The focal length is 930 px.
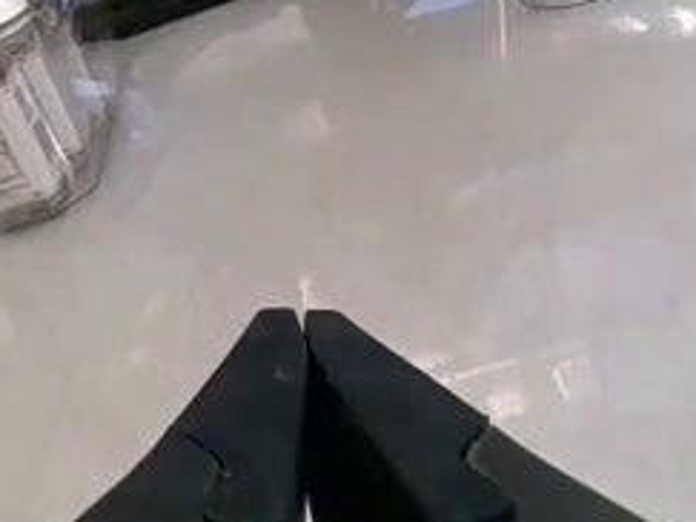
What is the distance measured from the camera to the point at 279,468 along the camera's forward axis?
6.8 cm

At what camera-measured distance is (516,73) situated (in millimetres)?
463

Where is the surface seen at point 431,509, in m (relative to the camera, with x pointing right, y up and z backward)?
(0.005, -0.016, -0.065)

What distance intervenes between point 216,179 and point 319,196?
0.069 m

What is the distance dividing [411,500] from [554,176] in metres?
0.330

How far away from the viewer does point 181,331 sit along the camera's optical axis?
1.209ft

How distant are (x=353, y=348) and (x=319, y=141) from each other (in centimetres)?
37.7

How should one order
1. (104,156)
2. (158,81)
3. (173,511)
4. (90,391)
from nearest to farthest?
(173,511)
(90,391)
(104,156)
(158,81)

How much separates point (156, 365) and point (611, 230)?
0.573 ft

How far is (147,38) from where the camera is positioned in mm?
685

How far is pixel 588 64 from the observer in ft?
1.476

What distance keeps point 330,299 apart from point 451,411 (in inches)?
10.94

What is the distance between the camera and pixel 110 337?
1.240ft

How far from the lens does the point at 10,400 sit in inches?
14.28

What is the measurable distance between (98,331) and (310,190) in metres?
0.116

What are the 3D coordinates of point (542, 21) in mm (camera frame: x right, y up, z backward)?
(101, 127, -503)

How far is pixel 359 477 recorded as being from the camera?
0.261 ft

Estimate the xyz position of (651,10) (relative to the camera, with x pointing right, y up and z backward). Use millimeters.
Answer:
(148, 125, -475)

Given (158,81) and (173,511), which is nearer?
(173,511)

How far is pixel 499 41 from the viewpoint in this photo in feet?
1.635

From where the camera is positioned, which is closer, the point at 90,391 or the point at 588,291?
the point at 588,291

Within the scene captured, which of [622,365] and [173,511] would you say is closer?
[173,511]

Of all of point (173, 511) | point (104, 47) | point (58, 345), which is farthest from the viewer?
point (104, 47)
